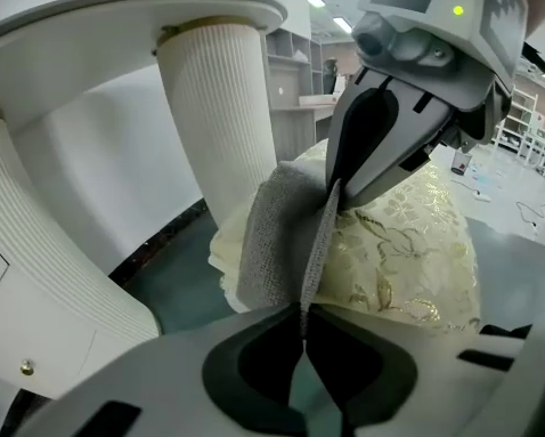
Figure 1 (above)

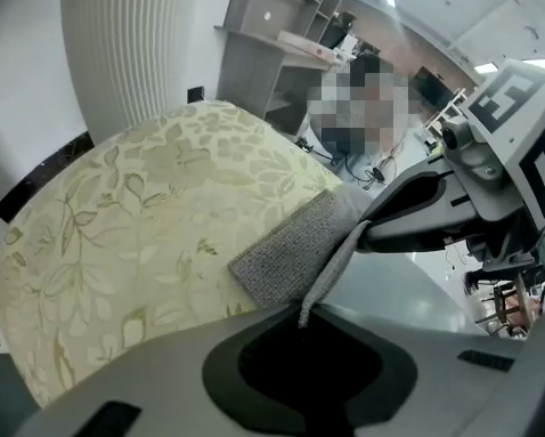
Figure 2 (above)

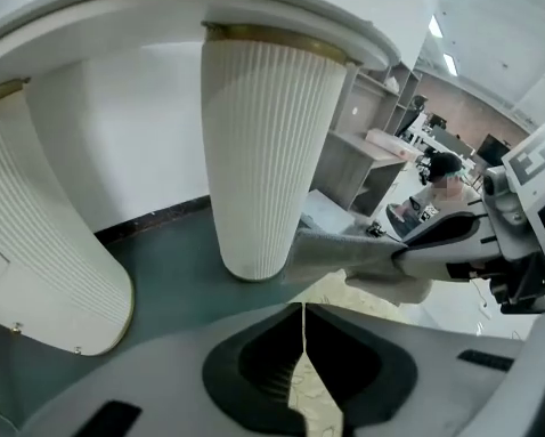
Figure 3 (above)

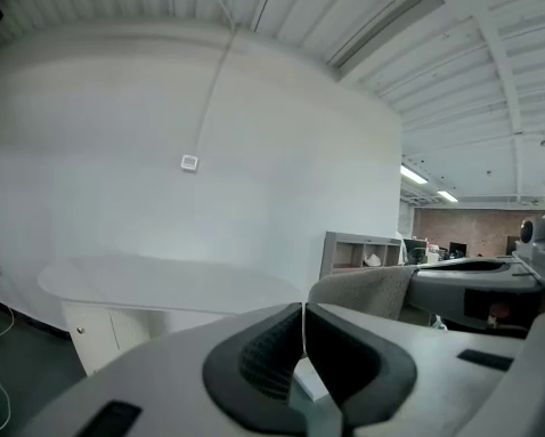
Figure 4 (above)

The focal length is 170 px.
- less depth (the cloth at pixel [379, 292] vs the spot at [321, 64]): The cloth at pixel [379, 292].
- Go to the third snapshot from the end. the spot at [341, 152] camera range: 1.251 metres.
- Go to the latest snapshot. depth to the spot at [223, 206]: 1.073 metres.
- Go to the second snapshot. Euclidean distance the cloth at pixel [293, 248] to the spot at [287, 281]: 0.026 metres.
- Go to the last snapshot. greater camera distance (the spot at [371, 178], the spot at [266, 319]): The spot at [371, 178].
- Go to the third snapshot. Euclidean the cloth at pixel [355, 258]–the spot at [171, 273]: 0.770 metres.
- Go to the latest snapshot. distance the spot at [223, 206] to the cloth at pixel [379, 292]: 1.043 metres.
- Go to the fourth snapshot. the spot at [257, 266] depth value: 1.147 metres.
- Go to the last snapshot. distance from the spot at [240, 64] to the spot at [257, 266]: 1.456 metres.
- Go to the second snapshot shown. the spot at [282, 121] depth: 1.530 metres.
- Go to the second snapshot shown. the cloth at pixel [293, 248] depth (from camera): 0.131 metres.
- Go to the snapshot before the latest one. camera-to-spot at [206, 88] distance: 0.254 metres.
